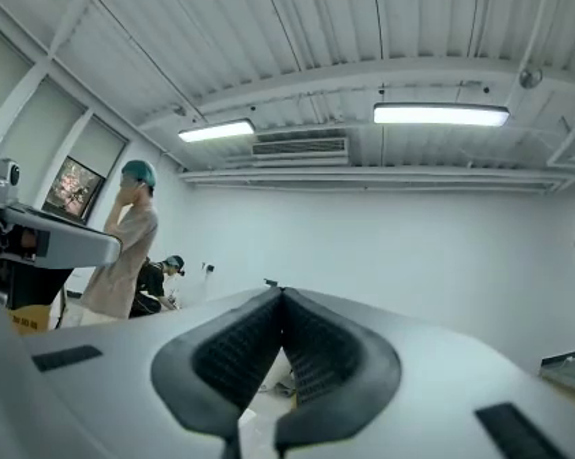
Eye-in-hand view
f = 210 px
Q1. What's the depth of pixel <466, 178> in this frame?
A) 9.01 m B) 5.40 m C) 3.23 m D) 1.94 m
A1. D

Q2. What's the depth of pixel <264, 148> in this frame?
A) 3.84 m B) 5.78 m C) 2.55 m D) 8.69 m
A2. C

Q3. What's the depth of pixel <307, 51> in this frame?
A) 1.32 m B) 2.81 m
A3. A

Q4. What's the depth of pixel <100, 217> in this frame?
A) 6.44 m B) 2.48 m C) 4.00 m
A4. B

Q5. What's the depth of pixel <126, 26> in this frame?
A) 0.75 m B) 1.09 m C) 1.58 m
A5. B

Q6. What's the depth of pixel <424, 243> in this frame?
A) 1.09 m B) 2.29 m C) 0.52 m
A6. B

